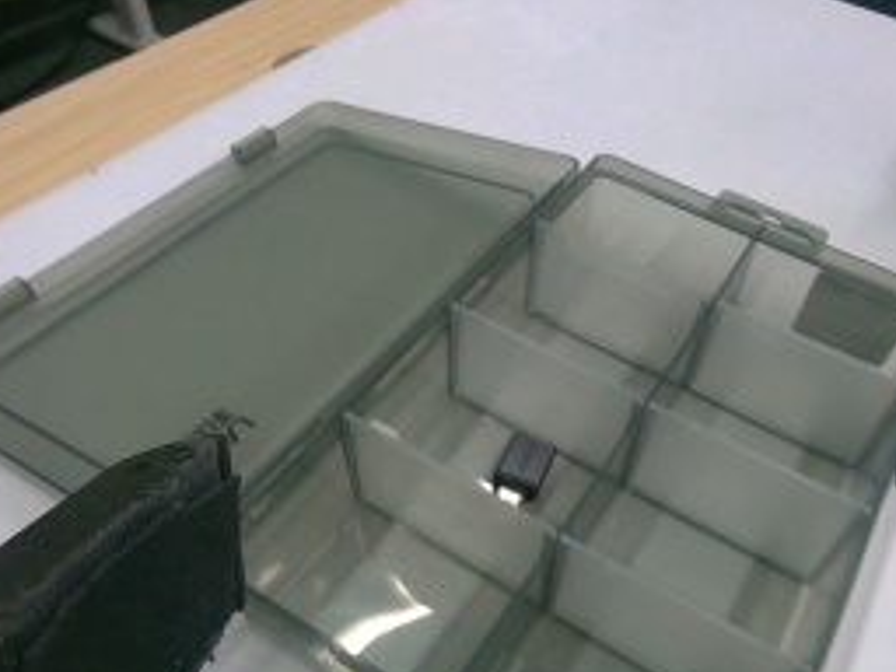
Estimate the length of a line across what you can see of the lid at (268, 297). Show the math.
True size ≈ 20.0 cm
Endpoints: (12, 453), (515, 148)
Apparent size = sqrt((515 - 12)^2 + (453 - 148)^2) = 588 px
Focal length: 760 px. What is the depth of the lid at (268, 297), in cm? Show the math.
Distance from the camera = focal length * true size / apparent size = 760 * 20.0 / 588 = 25.9 cm
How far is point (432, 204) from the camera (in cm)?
30.8
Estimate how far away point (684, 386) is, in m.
0.262
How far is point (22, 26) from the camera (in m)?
1.593
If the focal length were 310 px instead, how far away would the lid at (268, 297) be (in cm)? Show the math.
Distance from the camera = focal length * true size / apparent size = 310 * 20.0 / 588 = 10.5 cm
